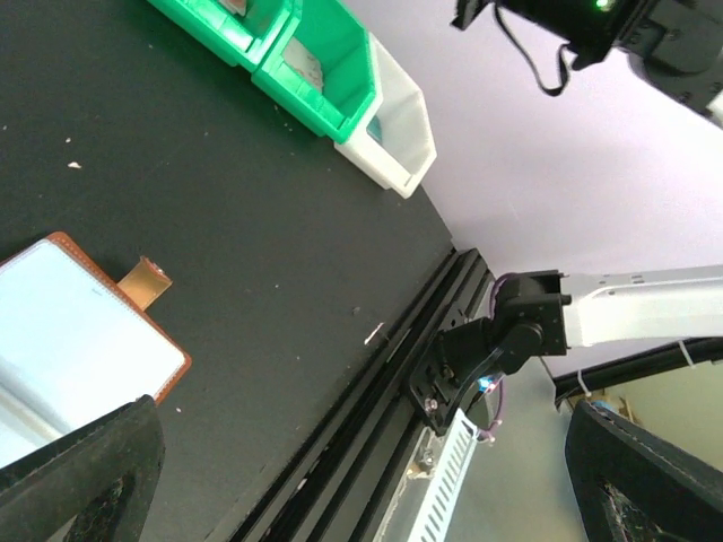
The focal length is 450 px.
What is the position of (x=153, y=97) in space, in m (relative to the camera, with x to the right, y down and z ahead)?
(-0.160, -0.135, 0.336)

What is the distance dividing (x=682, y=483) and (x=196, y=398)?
25.5 cm

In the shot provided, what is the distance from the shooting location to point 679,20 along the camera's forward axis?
0.273 meters

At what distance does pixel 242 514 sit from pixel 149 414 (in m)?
0.205

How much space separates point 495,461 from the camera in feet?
1.674

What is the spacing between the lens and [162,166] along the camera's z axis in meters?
0.317

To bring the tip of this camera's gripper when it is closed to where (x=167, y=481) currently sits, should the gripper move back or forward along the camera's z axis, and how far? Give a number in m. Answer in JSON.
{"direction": "forward", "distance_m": 0.139}

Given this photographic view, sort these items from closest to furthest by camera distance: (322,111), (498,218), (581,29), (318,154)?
(581,29), (322,111), (318,154), (498,218)

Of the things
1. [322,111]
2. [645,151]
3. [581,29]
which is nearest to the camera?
[581,29]

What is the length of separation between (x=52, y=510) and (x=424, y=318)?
1.543ft

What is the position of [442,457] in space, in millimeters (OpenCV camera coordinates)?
(78, 179, 429)

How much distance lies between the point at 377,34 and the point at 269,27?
1.183 feet

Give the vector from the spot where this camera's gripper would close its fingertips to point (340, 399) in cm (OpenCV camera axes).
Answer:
(-1.8, 7.0, 26.7)

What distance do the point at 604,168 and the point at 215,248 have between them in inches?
22.95

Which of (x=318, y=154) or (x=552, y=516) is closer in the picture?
(x=318, y=154)

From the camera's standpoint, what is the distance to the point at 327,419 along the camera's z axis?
0.343 m

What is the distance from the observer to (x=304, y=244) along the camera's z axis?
1.334 ft

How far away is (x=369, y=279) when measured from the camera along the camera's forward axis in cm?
46.7

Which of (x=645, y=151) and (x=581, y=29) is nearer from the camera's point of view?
(x=581, y=29)

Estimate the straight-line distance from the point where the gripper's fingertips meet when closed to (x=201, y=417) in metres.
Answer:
0.201

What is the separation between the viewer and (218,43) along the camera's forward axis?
39.1cm

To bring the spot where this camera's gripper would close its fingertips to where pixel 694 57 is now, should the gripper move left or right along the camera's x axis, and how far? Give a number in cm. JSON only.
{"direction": "right", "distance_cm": 21.0}

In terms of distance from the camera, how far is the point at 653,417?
8.343 ft

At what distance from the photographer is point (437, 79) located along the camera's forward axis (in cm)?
69.5

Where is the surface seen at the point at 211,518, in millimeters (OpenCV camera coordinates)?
(-84, 137, 244)

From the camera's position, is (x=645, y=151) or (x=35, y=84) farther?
(x=645, y=151)
